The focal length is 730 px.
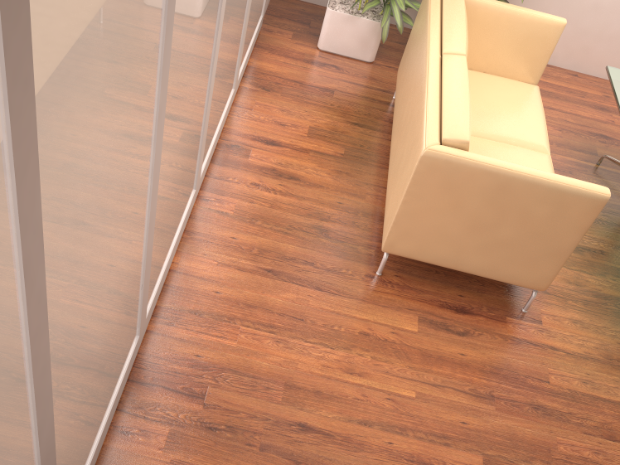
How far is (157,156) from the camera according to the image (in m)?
2.46

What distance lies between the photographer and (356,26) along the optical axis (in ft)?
17.3

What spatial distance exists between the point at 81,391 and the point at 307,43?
384 centimetres

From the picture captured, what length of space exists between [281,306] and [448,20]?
6.28 ft

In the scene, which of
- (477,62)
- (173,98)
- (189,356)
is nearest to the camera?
(173,98)

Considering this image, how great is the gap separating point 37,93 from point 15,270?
32cm

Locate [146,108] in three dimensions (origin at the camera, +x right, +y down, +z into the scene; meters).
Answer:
(-0.47, -0.36, 2.13)

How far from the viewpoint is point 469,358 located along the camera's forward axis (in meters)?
3.52

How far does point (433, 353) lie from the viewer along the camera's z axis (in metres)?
3.49

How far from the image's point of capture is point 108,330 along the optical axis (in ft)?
7.66

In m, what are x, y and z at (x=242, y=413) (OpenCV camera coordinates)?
(-0.28, 0.76, 3.00)

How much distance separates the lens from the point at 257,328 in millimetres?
3360

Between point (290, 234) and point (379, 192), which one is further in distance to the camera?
point (379, 192)

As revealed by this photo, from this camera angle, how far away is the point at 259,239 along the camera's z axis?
150 inches

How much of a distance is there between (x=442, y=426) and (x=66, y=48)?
243 cm

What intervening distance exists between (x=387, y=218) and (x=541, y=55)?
1.75 meters

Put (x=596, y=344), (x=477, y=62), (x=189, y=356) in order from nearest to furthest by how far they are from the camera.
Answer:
(x=189, y=356), (x=596, y=344), (x=477, y=62)

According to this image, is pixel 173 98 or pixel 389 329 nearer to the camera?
pixel 173 98

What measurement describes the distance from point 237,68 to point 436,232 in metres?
1.69

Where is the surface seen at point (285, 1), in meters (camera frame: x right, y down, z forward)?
(-0.20, -1.78, 5.86)

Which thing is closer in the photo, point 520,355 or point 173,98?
point 173,98

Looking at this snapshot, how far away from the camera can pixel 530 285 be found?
146 inches

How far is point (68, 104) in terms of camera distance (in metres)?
1.41
